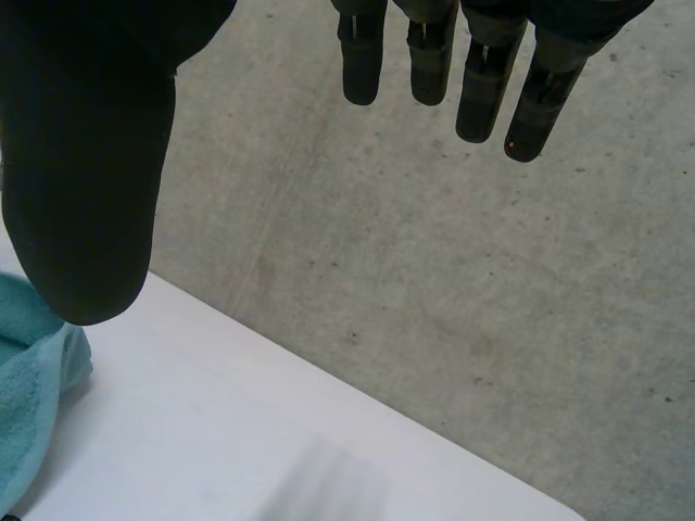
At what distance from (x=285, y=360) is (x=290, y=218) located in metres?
0.230

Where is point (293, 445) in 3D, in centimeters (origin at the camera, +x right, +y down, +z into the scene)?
(-5.8, 22.0, 49.6)

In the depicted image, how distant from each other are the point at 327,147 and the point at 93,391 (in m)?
0.459

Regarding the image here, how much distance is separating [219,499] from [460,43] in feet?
2.107

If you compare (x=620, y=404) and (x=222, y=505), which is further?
(x=620, y=404)

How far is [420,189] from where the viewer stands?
2.125 feet

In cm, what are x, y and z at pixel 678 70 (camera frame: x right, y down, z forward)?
(43.4, -24.3, 55.0)

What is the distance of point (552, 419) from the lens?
2.046ft

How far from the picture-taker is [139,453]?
39.5 cm

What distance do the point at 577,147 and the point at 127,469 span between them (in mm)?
653

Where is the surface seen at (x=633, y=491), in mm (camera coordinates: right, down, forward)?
(412, 333, 602)

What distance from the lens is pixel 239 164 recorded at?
72.3 centimetres

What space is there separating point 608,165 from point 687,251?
15.3 centimetres

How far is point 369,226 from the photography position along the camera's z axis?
67.3cm

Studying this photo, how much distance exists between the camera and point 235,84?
714mm

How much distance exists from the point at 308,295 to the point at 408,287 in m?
0.165

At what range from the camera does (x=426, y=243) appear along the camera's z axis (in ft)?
2.138

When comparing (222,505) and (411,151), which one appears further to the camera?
(411,151)

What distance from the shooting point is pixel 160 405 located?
46.5 centimetres

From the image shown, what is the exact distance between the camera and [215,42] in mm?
717
